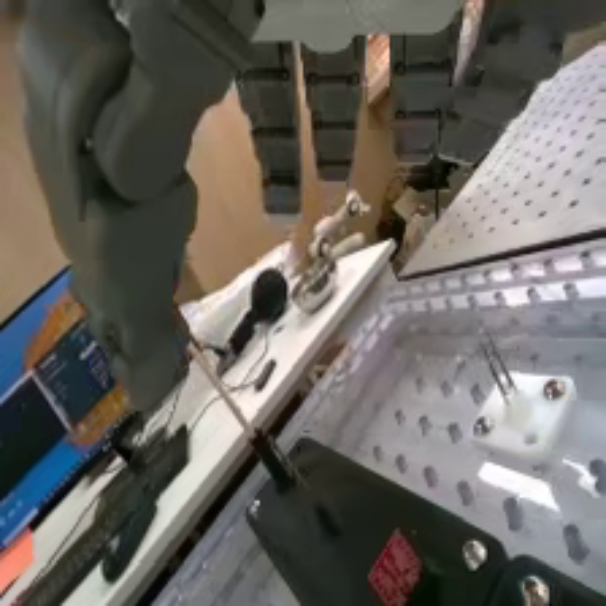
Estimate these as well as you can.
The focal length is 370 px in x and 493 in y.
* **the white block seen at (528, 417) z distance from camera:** 17.8 cm
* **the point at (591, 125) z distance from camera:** 36.4 cm
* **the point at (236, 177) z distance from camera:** 266.1 cm
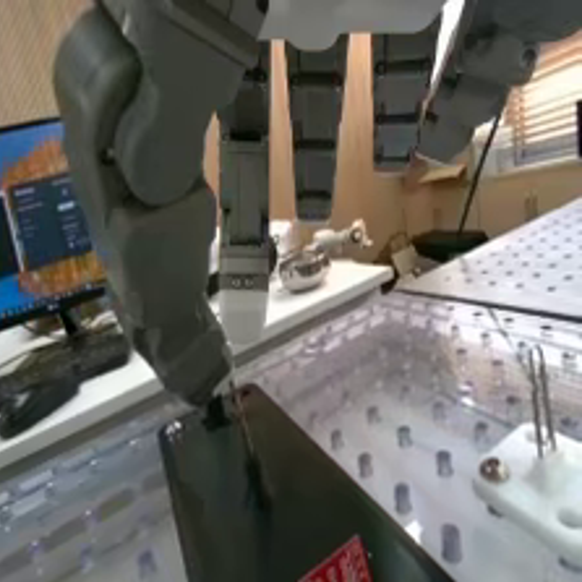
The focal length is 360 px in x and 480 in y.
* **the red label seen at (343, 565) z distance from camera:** 9.5 cm
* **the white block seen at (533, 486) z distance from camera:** 12.3 cm
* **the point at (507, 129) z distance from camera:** 258.1 cm
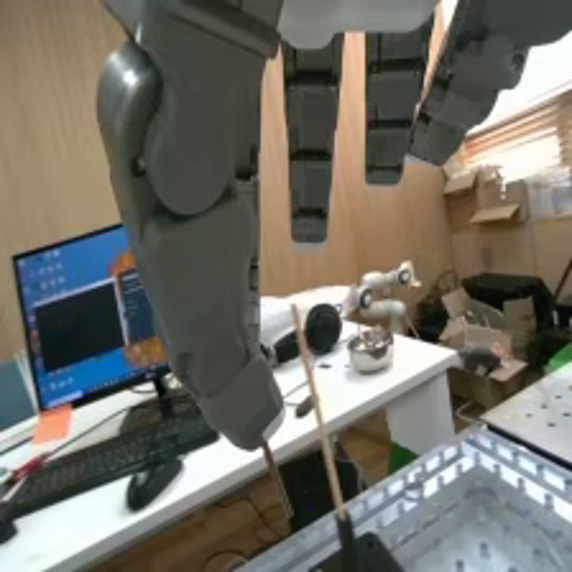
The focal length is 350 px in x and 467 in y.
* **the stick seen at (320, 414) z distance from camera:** 27.6 cm
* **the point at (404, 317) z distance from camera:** 278.8 cm
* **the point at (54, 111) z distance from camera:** 239.8 cm
